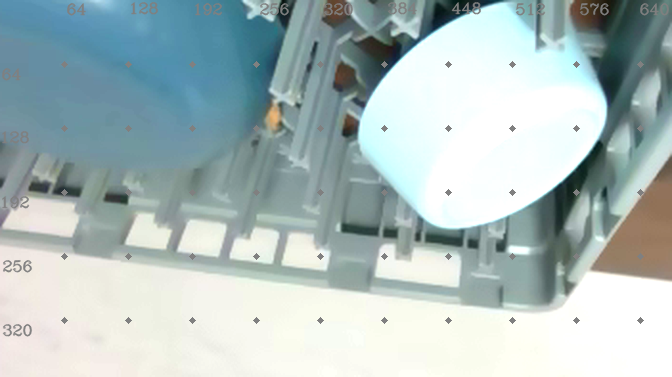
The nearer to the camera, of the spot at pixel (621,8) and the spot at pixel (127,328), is the spot at pixel (621,8).
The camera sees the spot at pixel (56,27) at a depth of 23.8 cm.
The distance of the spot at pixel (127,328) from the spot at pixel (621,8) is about 50.5 cm.
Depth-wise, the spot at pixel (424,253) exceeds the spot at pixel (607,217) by 15.6 cm.
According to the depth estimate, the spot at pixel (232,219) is 47.7 cm from the camera.
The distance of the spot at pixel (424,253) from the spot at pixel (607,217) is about 17.5 cm.
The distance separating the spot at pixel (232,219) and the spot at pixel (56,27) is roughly 25.3 cm.
